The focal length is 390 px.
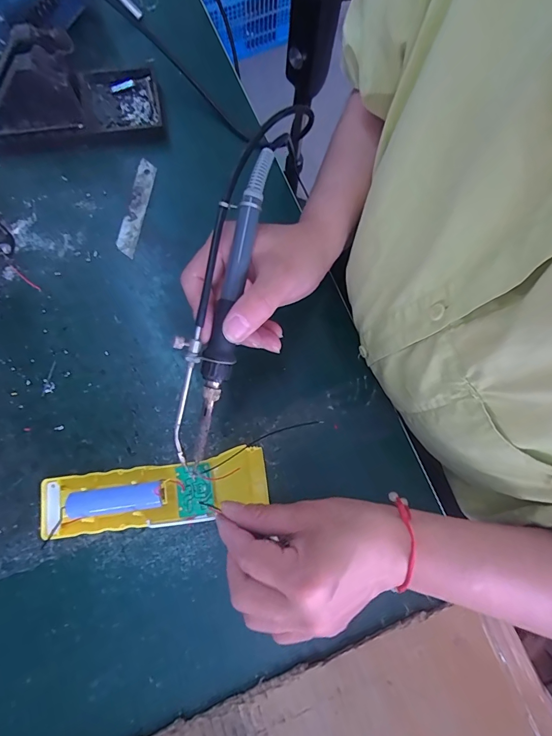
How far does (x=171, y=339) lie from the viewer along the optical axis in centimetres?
32.6

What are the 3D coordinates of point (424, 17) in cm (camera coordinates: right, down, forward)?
(8.2, -19.5, 22.1)

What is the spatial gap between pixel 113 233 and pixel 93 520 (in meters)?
0.24

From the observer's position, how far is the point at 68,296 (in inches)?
12.88

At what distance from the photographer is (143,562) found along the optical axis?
28.2cm

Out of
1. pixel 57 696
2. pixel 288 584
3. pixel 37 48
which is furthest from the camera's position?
pixel 37 48

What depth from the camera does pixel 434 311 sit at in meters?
0.23

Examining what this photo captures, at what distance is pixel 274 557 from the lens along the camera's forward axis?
21.7 cm

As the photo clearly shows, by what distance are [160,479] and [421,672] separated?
22.7cm

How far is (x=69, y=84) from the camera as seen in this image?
12.74 inches

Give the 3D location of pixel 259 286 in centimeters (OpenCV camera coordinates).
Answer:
(-1.1, -5.1, 24.2)

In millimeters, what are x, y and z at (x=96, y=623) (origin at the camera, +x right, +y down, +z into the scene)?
(-129, 182, 269)

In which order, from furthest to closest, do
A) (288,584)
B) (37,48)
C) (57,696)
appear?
(37,48), (57,696), (288,584)

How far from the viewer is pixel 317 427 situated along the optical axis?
0.32 m

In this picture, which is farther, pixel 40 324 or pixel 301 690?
pixel 40 324

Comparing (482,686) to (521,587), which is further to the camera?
(482,686)

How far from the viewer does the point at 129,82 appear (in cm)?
37.4

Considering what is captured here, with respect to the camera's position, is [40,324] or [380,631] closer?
[380,631]

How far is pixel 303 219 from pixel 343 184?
44 millimetres

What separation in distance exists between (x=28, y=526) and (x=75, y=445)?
6.7 cm

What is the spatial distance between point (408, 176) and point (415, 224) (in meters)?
0.03

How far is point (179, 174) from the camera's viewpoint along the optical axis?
37.6 cm

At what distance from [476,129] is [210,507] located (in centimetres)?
26.9
